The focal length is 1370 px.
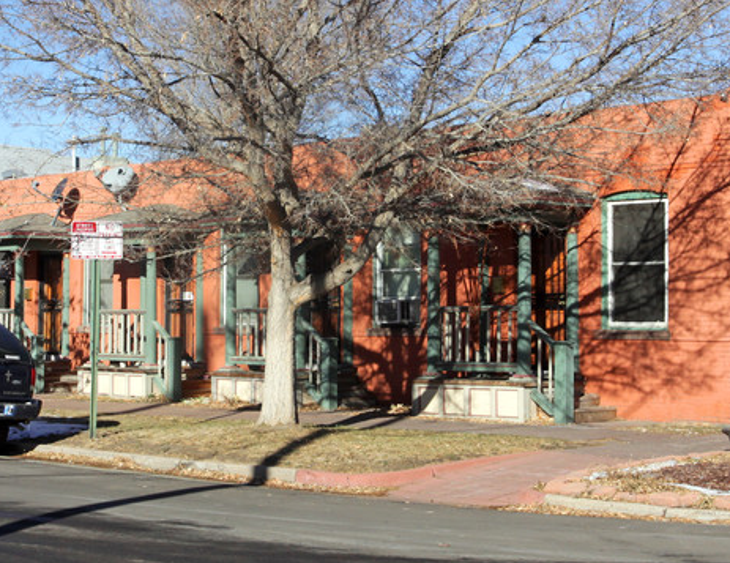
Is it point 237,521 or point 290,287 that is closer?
point 237,521

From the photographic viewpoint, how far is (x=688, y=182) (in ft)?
64.2

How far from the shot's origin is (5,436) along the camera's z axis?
61.8 ft

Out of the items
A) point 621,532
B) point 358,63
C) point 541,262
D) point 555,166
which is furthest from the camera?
point 541,262

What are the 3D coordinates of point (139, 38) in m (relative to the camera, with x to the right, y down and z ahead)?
(-2.56, -2.76, 15.61)

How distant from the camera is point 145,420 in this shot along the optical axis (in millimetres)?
20754

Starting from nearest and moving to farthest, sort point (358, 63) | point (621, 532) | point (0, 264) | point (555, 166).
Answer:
1. point (621, 532)
2. point (358, 63)
3. point (555, 166)
4. point (0, 264)

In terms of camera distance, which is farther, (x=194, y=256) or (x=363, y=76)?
(x=194, y=256)

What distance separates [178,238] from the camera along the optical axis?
2110 cm

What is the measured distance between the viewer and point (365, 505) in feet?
42.9

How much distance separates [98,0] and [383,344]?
28.7 ft

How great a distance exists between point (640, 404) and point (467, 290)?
11.7 ft

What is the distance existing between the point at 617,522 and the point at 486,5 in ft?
20.4

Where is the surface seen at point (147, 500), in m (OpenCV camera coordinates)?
(-2.06, 2.08, 13.21)

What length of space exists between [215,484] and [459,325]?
7.32 meters

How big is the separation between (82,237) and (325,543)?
850cm

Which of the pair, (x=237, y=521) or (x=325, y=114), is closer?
(x=237, y=521)

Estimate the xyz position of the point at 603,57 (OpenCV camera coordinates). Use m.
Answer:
(2.66, -2.50, 15.09)

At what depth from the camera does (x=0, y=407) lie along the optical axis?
17.7 metres

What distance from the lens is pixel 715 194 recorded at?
19.4m

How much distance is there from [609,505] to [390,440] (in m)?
4.76

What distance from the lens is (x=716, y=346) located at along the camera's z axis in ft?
63.0

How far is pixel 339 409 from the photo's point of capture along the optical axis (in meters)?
22.1
